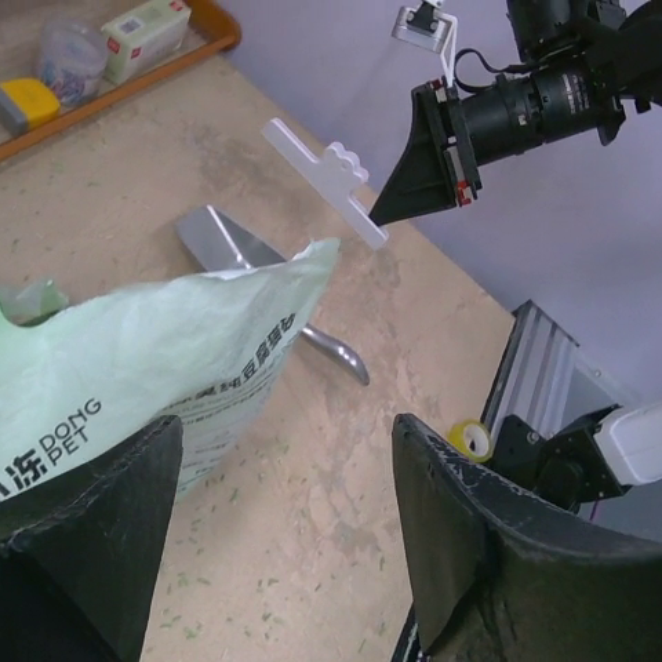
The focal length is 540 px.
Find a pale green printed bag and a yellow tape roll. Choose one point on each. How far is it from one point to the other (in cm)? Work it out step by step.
Pale green printed bag: at (76, 374), depth ~ 23.5 cm
Yellow tape roll: at (470, 439), depth ~ 58.7 cm
Gap in the image plane ~ 29.1 cm
Depth gap = 58.7 - 23.5 = 35.2 cm
Distance = sqrt(gap in the image plane**2 + depth gap**2) = sqrt(29.1**2 + 35.2**2) = 45.7 cm
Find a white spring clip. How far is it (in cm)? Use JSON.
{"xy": [326, 178], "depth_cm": 47.6}
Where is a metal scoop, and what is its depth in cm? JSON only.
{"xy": [229, 244], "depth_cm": 53.2}
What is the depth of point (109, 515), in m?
0.093
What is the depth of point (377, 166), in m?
0.715
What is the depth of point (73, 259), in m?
0.464
